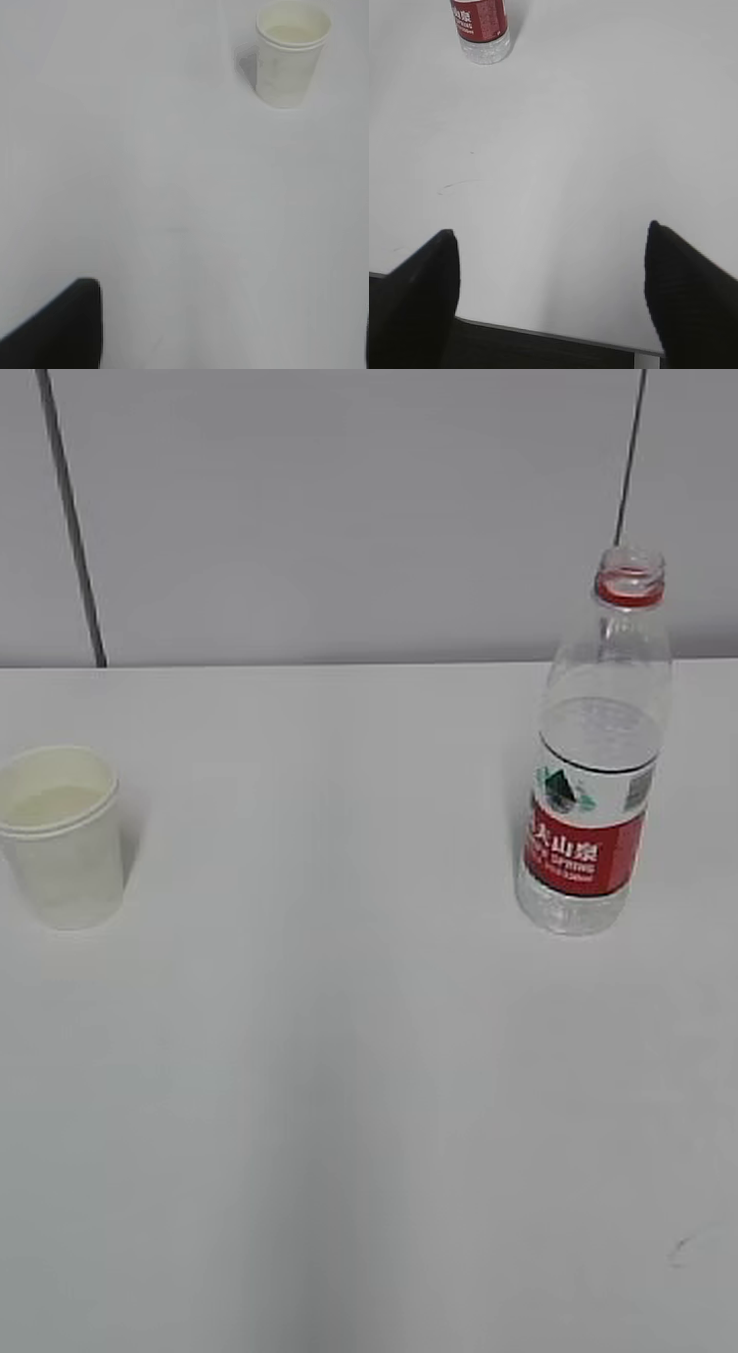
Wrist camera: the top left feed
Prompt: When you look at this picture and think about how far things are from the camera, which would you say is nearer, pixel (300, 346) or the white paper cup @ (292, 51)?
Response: pixel (300, 346)

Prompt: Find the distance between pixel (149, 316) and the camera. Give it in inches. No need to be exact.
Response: about 14 inches

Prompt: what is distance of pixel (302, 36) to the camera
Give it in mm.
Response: about 467 millimetres

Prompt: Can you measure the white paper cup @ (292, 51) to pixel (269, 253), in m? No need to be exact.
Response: about 0.18 metres

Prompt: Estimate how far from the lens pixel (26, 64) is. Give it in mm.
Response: about 534 millimetres

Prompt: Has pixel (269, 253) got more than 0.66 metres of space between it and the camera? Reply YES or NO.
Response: NO

